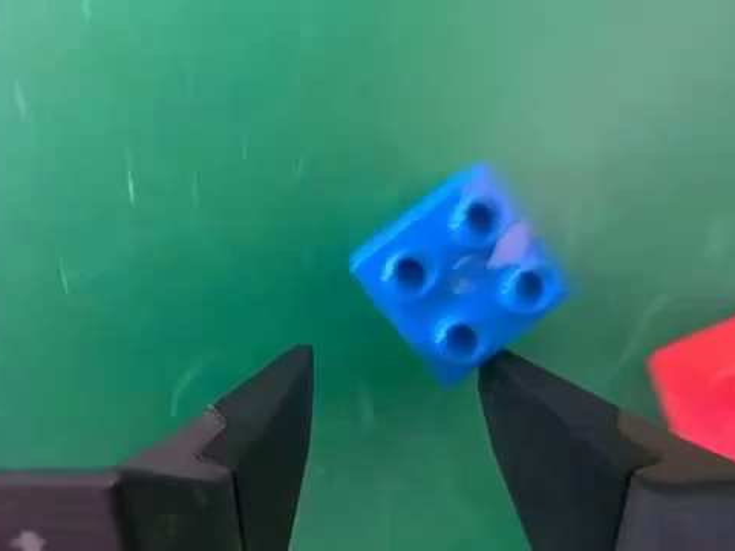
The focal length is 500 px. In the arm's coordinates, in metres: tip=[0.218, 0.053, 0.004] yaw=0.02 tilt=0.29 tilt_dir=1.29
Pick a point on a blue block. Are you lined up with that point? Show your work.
Blue block: pixel (457, 273)
Where the gripper would land: (389, 354)
Gap right in the image: about 0.009 m
Gap up in the image: about 0.021 m
Image right, in the arm's axes = (cos(yaw), sin(yaw)) = (cos(0.02), sin(0.02)) = (1.000, 0.020)
Image up, in the arm's axes = (-sin(yaw), cos(yaw)) = (-0.020, 1.000)
Move = gap right * image right + gap up * image up = 0.009 * (1.000, 0.020) + 0.021 * (-0.020, 1.000) = (0.009, 0.021) m
Goal = tip + move = (0.218, 0.053) + (0.009, 0.021) = (0.227, 0.074) m
Distance to move = sqrt(0.009^2 + 0.021^2) = 0.023 m
Lined up (within 0.02 m)? 0.023 >= 0.02, so no
